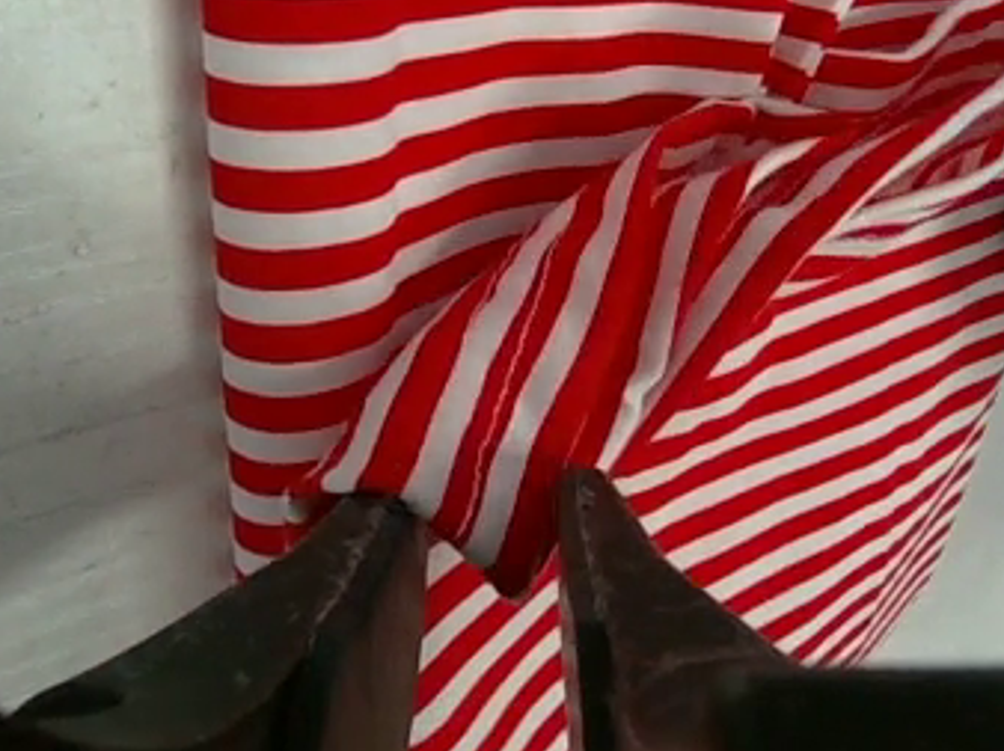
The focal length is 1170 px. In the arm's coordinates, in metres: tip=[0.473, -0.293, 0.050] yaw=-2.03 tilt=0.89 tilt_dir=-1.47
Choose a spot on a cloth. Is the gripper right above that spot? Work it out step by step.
Cloth: at (913, 322)
Spot straight below the gripper: (455, 473)
Error right in the image ≈ 0.133 m
Error up in the image ≈ -0.023 m (measured in the arm's xy plane; from this camera angle, the point appears above the landing spot)
Image right, in the arm's axes = (cos(yaw), sin(yaw)) = (cos(-2.03), sin(-2.03)) = (-0.443, -0.896)
Image up, in the arm's axes = (-sin(yaw), cos(yaw)) = (0.896, -0.443)
Move = error right × image right + error up × image up = 0.133 × (-0.443, -0.896) + (-0.023) × (0.896, -0.443) = (-0.080, -0.109) m
New position = tip + move = (0.473, -0.293) + (-0.080, -0.109) = (0.393, -0.402) m
Length of the move = √((-0.080)² + (-0.109)²) = 0.135 m
Lined up (within 0.02 m)? 0.135 ≥ 0.02, so no
